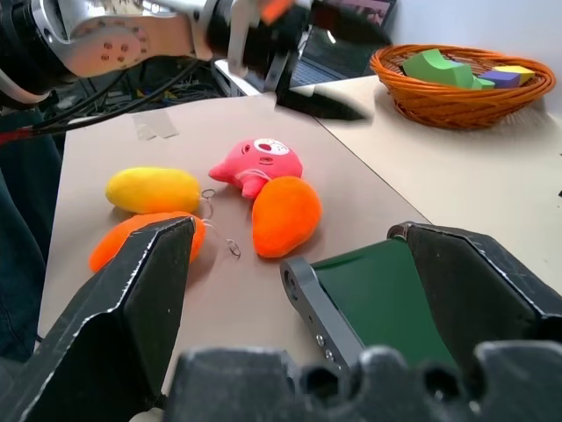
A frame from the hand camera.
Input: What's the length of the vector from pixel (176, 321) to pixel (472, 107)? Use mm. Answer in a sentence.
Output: The 3D distance between pixel (176, 321) and pixel (472, 107) comes to 552 millimeters.
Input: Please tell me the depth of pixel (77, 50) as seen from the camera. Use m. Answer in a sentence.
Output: Pixel (77, 50) is at a depth of 0.262 meters.
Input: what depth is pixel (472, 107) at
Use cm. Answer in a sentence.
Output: The camera is separated from pixel (472, 107) by 50.5 centimeters.
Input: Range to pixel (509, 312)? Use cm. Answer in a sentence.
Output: From the lens, pixel (509, 312) is about 6.2 centimeters away.
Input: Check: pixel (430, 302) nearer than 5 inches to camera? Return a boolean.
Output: true
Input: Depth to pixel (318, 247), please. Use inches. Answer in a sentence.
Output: The distance from the camera to pixel (318, 247) is 13.3 inches.
